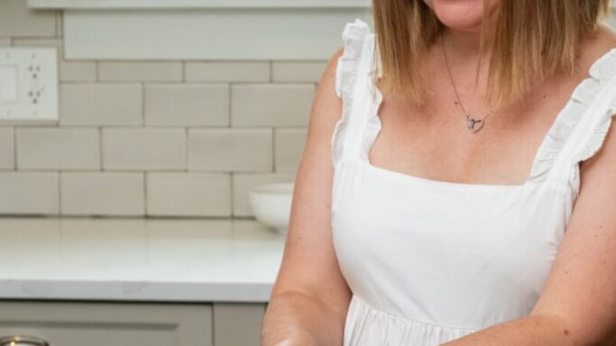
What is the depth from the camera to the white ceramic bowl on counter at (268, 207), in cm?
332.6
